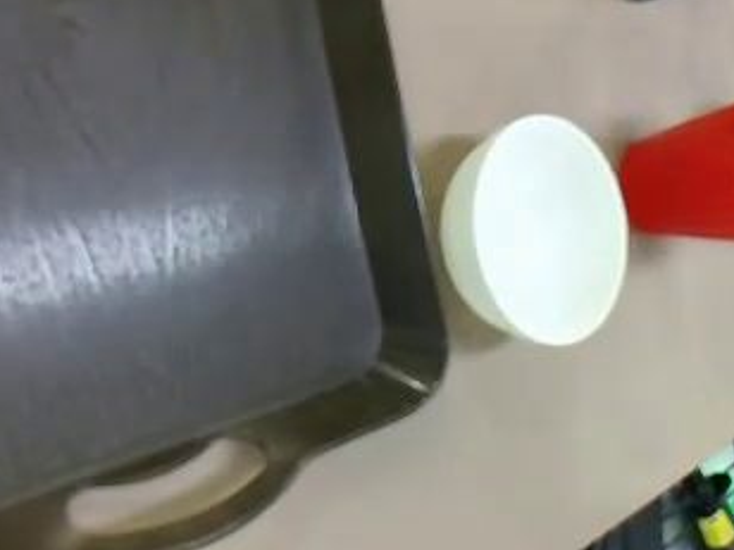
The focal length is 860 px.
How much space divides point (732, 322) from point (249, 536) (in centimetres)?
41.8

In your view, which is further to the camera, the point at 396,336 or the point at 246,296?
the point at 396,336

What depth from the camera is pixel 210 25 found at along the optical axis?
35.3 centimetres

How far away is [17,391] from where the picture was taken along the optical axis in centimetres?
29.6

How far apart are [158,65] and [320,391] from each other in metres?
0.16

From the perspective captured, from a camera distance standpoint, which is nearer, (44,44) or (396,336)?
(44,44)

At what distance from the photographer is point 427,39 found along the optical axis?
0.43 m

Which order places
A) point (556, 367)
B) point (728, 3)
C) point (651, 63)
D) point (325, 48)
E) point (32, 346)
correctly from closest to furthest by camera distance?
point (32, 346) < point (325, 48) < point (556, 367) < point (651, 63) < point (728, 3)

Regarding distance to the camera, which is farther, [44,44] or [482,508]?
[482,508]

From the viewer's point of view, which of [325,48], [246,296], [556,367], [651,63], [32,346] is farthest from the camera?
[651,63]

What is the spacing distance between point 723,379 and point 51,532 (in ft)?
1.59

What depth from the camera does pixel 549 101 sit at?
489 mm

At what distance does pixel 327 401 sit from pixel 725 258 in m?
0.37

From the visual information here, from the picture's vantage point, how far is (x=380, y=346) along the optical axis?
0.40 meters

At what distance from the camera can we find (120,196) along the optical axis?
1.070ft

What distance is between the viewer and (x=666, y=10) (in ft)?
1.89

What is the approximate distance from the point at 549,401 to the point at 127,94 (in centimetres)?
28.3

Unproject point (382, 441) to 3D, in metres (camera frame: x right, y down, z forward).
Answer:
(0.006, 0.078, 0.400)

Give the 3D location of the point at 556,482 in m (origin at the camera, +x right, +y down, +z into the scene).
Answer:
(0.106, 0.118, 0.473)

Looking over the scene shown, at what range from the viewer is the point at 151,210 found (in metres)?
0.33

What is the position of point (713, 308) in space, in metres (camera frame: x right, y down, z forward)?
(0.250, 0.024, 0.591)

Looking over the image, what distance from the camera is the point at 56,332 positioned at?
0.31 m

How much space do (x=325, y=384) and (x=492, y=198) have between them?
112 mm
